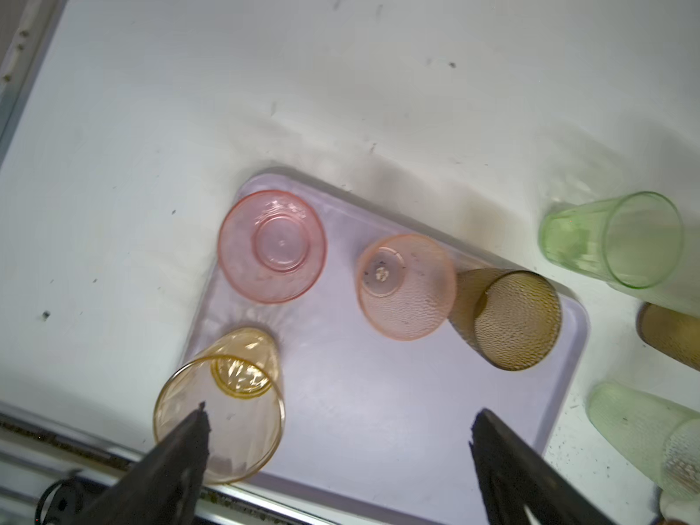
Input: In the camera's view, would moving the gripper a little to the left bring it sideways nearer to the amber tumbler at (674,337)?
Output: no
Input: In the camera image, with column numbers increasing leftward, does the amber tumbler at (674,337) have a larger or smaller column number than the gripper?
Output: smaller
